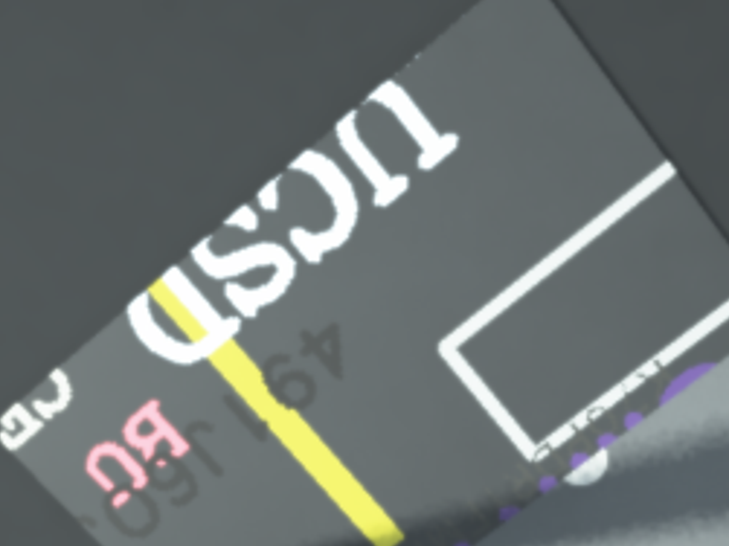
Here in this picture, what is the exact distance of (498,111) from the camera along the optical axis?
10.3cm

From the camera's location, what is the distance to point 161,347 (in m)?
0.102

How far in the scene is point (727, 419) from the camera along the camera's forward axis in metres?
0.116

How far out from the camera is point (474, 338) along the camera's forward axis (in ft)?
0.350

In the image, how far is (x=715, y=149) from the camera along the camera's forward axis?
0.109m

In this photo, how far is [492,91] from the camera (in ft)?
0.338

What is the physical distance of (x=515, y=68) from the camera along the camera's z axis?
103 millimetres

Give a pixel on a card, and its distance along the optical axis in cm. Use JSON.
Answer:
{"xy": [390, 347], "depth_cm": 10.6}

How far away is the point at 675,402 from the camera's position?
0.114m
